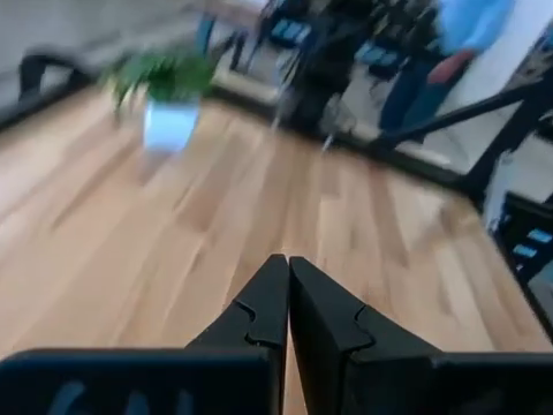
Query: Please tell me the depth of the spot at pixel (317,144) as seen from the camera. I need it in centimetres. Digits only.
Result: 72.6
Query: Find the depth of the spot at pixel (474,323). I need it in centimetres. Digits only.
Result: 45.9
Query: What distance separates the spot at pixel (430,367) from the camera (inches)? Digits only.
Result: 1.5
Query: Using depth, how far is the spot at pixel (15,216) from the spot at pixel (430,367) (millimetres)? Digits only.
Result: 405
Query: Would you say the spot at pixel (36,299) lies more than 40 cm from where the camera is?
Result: No
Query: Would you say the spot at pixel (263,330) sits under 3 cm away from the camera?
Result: No
